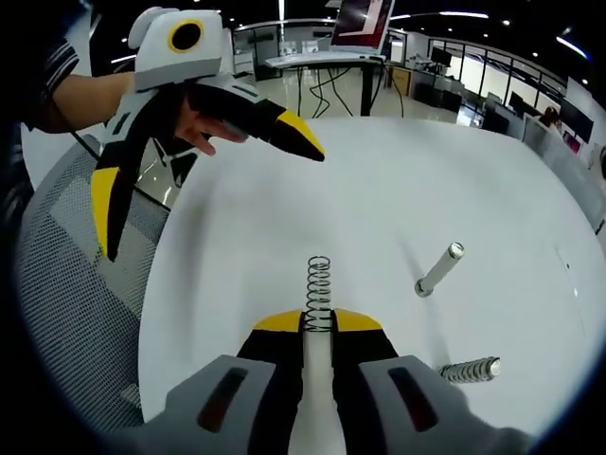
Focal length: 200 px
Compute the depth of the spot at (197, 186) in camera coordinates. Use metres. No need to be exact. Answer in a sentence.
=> The spot at (197, 186) appears at a camera distance of 0.25m.
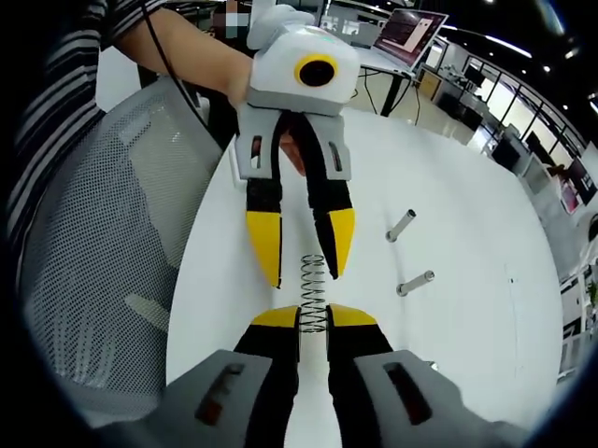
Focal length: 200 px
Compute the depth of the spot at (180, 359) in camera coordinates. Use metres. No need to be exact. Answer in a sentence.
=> The spot at (180, 359) appears at a camera distance of 0.13m.
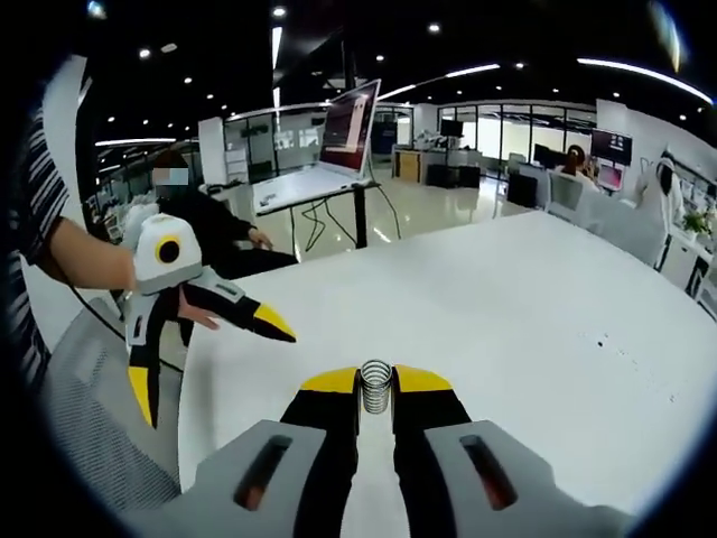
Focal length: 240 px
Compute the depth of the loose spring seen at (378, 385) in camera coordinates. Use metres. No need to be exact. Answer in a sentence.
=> The loose spring seen at (378, 385) appears at a camera distance of 0.11m.
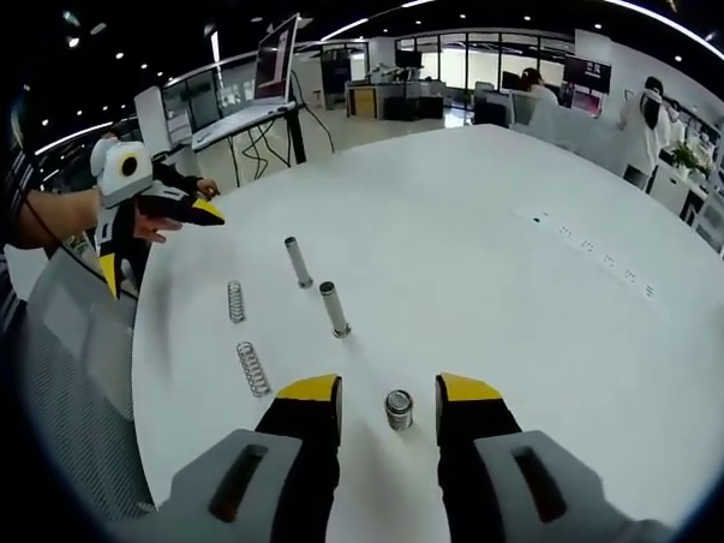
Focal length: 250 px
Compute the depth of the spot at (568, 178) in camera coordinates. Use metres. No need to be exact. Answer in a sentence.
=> The spot at (568, 178) appears at a camera distance of 0.44m.
